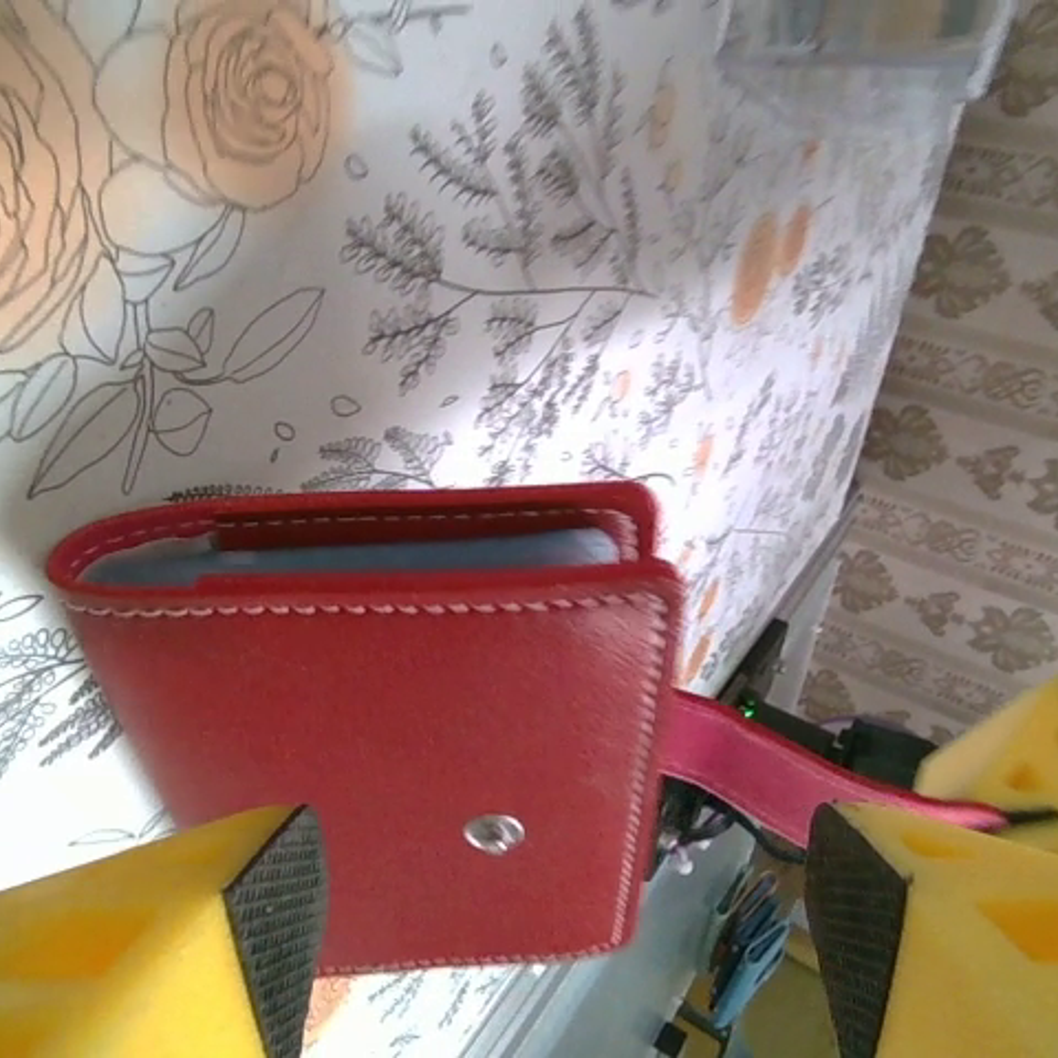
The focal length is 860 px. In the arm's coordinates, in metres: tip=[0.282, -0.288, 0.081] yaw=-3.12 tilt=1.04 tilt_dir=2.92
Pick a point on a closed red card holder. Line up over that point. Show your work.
Closed red card holder: pixel (389, 752)
Going straight down, the gripper lands at: (303, 705)
Gap right in the image ≈ 0.007 m
Gap up in the image ≈ -0.013 m
Image right, in the arm's axes = (cos(yaw), sin(yaw)) = (cos(-3.12), sin(-3.12)) = (-1.000, -0.022)
Image up, in the arm's axes = (-sin(yaw), cos(yaw)) = (0.022, -1.000)
Move = gap right × image right + gap up × image up = 0.007 × (-1.000, -0.022) + (-0.013) × (0.022, -1.000) = (-0.007, 0.013) m
Goal = tip + move = (0.282, -0.288) + (-0.007, 0.013) = (0.275, -0.275) m
Length of the move = √((-0.007)² + 0.013²) = 0.015 m
Lined up to begin with (within 0.02 m)? 0.015 < 0.02, so yes
